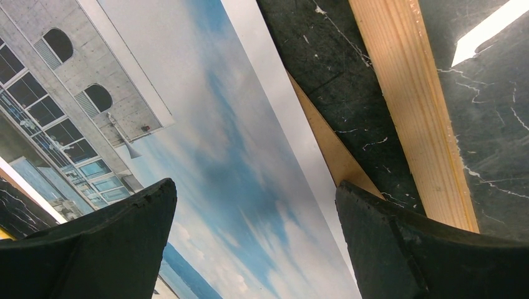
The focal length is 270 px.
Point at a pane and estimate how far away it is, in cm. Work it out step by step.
Location: (45, 111)
Edge pixels: (39, 102), (51, 121)
Apparent size = √((51 - 39)² + (121 - 102)²) = 22 px
Actual size ≈ 1.5 cm
Depth = focal length × actual size / apparent size = 270 × 1.5 / 22 = 18.4 cm
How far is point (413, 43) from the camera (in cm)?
10.2
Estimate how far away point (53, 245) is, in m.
0.061
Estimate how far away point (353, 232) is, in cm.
12.2
